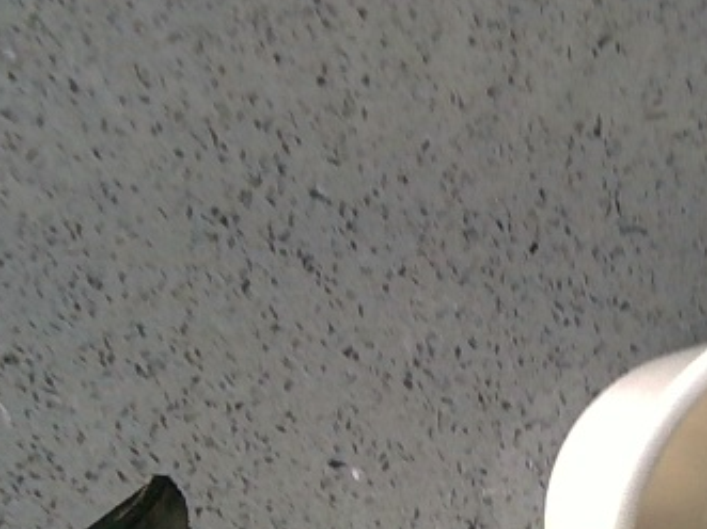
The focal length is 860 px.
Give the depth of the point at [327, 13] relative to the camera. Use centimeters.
22.7 cm
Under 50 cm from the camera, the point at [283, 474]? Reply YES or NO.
YES
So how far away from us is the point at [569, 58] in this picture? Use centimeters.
22.0 cm
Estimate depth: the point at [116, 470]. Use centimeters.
20.7 cm
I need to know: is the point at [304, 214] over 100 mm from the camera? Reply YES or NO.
YES
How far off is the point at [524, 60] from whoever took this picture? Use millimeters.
221 mm
